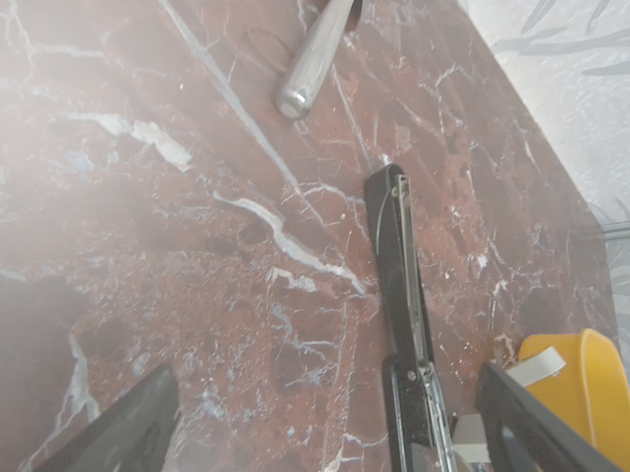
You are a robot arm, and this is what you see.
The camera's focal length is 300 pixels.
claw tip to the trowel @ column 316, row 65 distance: 181 millimeters
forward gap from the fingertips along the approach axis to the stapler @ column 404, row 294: 109 millimeters
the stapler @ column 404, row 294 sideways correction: Right by 58 millimeters
